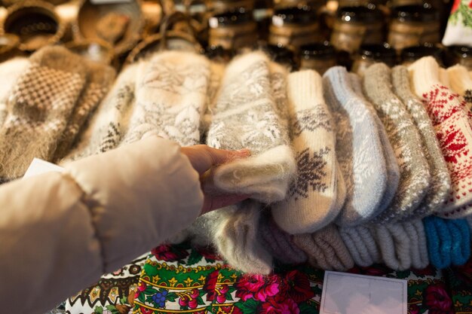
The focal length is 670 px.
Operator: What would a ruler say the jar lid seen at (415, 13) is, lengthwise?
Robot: approximately 0.085 metres
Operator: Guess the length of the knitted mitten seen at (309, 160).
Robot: approximately 0.220 metres
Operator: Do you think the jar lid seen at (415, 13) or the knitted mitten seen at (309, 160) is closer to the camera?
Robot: the knitted mitten
